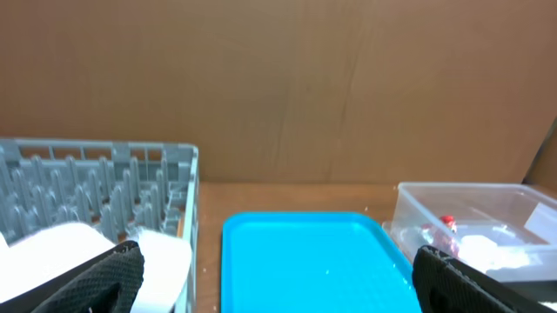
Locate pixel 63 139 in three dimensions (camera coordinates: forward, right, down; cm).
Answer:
(57.0, -44.0, -3.6)

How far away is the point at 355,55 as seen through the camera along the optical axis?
1.988 feet

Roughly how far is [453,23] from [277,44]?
400 mm

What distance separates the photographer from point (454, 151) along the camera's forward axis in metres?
0.772

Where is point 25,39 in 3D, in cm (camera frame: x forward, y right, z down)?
(49.0, -44.4, -20.6)

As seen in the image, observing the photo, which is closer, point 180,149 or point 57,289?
point 57,289

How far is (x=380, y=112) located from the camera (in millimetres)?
676

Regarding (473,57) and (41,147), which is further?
(473,57)

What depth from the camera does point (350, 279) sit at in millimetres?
433

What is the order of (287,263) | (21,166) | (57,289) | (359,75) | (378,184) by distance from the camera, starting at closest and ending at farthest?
(57,289) < (287,263) < (21,166) < (359,75) < (378,184)

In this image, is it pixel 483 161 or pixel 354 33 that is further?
pixel 483 161

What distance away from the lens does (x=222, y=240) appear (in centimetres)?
45.8

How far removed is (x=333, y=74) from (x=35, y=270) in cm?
57.1

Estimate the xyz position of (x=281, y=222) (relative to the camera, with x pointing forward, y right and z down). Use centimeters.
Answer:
(54.2, 0.4, 12.4)

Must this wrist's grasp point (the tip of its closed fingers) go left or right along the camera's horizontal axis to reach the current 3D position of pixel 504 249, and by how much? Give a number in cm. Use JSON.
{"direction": "right", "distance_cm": 31.2}

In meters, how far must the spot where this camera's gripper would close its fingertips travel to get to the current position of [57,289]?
0.059

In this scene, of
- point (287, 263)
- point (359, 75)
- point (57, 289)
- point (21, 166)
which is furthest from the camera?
point (359, 75)

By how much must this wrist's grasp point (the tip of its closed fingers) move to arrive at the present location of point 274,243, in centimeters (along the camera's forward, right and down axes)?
(38.9, -0.7, 11.5)

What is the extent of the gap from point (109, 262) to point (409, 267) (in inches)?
18.86

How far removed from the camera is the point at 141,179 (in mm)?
572

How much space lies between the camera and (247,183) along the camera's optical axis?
2.245 feet

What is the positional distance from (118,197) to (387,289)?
453 millimetres

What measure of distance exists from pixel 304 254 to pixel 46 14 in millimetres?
601

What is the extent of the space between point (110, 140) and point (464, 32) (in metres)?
0.810

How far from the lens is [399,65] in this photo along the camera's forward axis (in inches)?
25.01

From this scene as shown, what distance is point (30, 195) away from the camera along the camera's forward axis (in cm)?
46.6

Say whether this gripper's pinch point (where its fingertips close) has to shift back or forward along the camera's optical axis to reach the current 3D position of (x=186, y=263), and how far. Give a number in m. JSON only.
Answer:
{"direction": "forward", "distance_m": 0.179}
